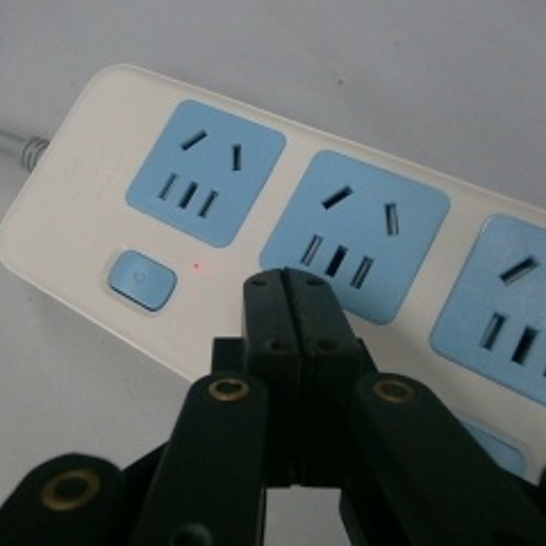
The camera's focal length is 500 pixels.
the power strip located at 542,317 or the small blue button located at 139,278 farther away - The small blue button.
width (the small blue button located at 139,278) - 0.012 meters.
